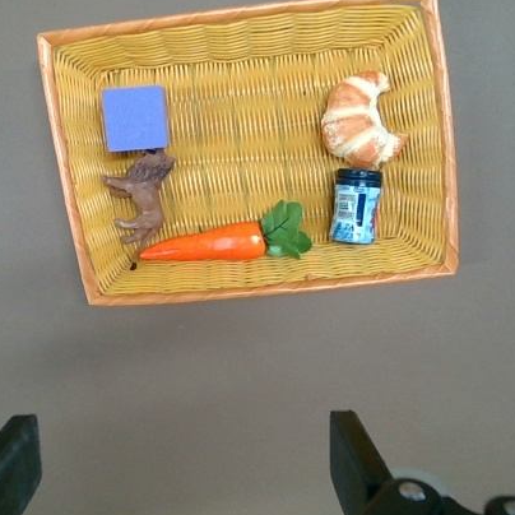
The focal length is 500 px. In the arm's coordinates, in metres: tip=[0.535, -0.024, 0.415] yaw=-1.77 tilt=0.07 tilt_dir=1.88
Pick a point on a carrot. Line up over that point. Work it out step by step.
Carrot: at (205, 242)
Where the gripper would land: (228, 242)
Gap right in the image ≈ -0.025 m
Gap up in the image ≈ -0.001 m
Image right, in the arm's axes = (cos(yaw), sin(yaw)) = (cos(-1.77), sin(-1.77)) = (-0.198, -0.980)
Image up, in the arm's axes = (-sin(yaw), cos(yaw)) = (0.980, -0.198)
Move = gap right × image right + gap up × image up = -0.025 × (-0.198, -0.980) + (-0.001) × (0.980, -0.198) = (0.004, 0.025) m
Goal = tip + move = (0.535, -0.024) + (0.004, 0.025) = (0.539, 0.001) m
Length of the move = √(0.004² + 0.025²) = 0.025 m
Lined up before moving (within 0.02 m)? 0.025 ≥ 0.02, so no
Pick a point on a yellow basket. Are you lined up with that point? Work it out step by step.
Yellow basket: at (70, 162)
Where the gripper would land: (228, 242)
Gap right in the image ≈ -0.159 m
Gap up in the image ≈ 0.088 m
Image right, in the arm's axes = (cos(yaw), sin(yaw)) = (cos(-1.77), sin(-1.77)) = (-0.198, -0.980)
Image up, in the arm's axes = (-sin(yaw), cos(yaw)) = (0.980, -0.198)
Move = gap right × image right + gap up × image up = -0.159 × (-0.198, -0.980) + 0.088 × (0.980, -0.198) = (0.118, 0.138) m
Goal = tip + move = (0.535, -0.024) + (0.118, 0.138) = (0.653, 0.114) m
Length of the move = √(0.118² + 0.138²) = 0.182 m
Lined up (within 0.02 m)? 0.182 ≥ 0.02, so no
